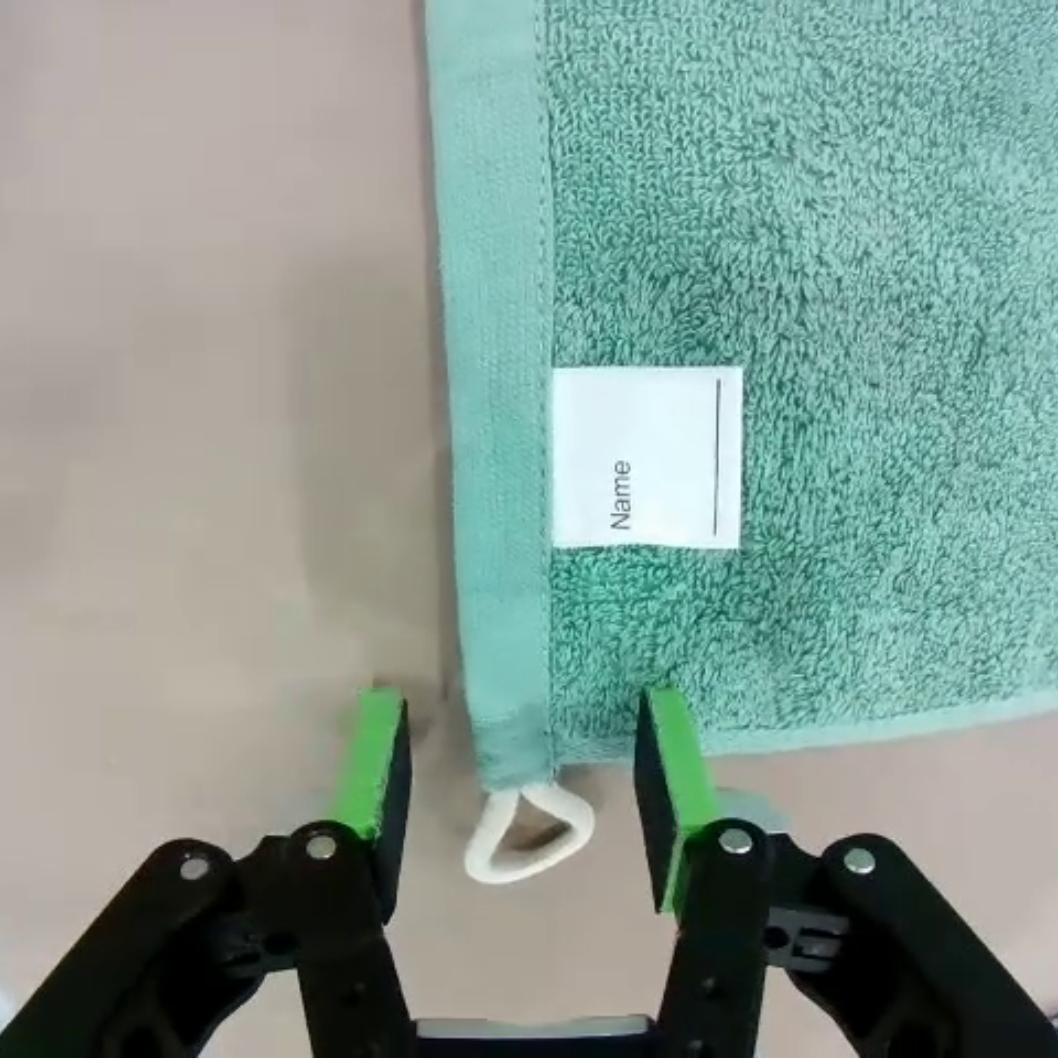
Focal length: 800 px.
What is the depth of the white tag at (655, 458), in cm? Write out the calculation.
Actual size ≈ 3.4 cm
Edges: (554, 458), (741, 458)
Size in pixels = 741 - 554 = 187 px
Depth = focal length × actual size / size in pixels = 800 × 3.4 / 187 = 14.5 cm
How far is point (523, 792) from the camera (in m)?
0.165
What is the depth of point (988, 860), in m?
0.187
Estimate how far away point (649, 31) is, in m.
0.108
